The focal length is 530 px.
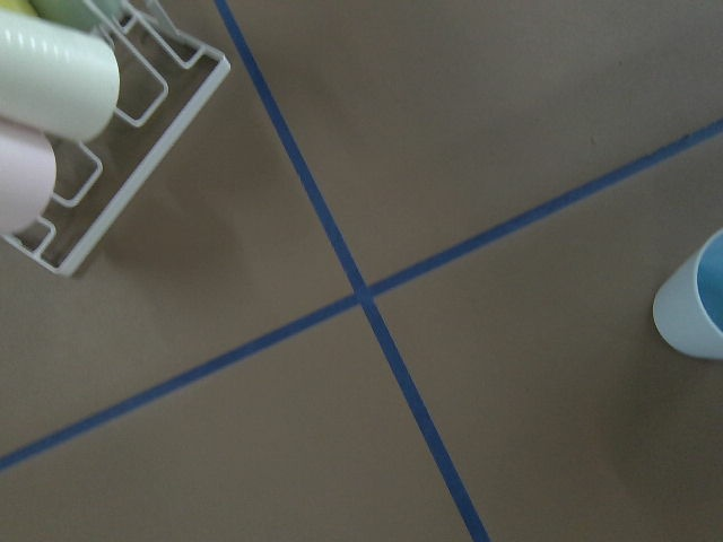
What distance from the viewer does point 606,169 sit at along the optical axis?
390 millimetres

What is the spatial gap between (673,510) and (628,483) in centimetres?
3.0

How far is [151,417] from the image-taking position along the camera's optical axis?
39.2 cm

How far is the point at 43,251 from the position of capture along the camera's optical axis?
44.1 centimetres

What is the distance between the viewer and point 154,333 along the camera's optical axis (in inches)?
16.11

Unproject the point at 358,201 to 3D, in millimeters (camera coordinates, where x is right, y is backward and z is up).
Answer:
(-3, -413, 57)

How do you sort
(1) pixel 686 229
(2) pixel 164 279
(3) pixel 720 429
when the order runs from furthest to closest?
1. (2) pixel 164 279
2. (1) pixel 686 229
3. (3) pixel 720 429

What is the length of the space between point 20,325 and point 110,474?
14.8 cm

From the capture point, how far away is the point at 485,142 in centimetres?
41.1

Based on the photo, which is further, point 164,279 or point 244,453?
point 164,279

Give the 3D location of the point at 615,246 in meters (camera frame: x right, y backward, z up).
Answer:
(0.180, -0.374, 0.019)

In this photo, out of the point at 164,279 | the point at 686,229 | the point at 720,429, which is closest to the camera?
the point at 720,429

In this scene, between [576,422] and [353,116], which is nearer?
[576,422]

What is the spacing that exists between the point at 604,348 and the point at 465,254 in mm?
114

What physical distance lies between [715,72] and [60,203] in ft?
1.772

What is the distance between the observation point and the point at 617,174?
0.387 metres

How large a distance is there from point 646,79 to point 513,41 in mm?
107

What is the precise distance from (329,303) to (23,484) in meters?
0.268

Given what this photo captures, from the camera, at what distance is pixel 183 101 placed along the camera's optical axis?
1.507ft

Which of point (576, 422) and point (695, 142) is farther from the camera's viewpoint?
point (695, 142)

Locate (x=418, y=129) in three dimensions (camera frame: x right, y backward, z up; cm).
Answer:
(4.5, -42.2, 11.6)

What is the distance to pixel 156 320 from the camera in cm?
41.2

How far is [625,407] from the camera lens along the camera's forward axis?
0.346 metres
